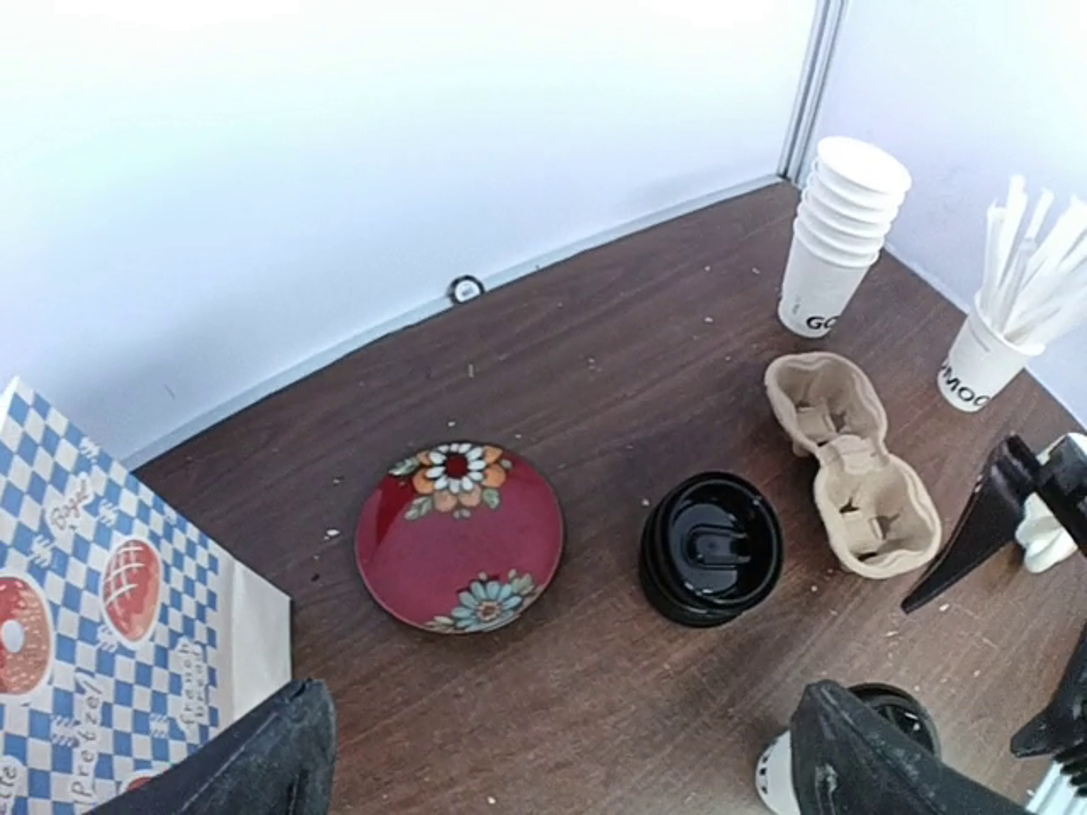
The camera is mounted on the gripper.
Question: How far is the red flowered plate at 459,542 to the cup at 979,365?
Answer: Estimated: 0.509 m.

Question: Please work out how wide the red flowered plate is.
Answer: Around 0.154 m across.

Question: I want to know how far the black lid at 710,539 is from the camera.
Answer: 0.348 m from the camera.

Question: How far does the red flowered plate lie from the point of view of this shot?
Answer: It's 0.419 m away.

